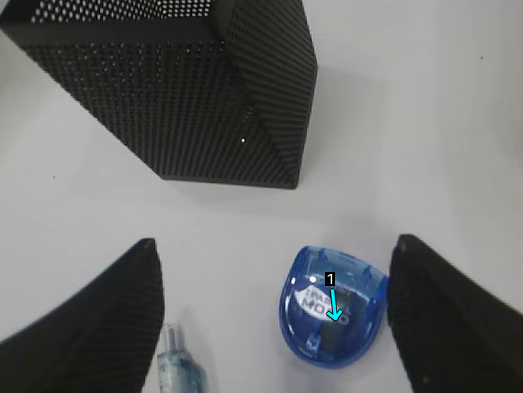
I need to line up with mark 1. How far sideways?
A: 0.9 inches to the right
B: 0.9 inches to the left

A

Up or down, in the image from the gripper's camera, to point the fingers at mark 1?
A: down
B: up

A

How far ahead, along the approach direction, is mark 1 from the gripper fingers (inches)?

0.9 inches

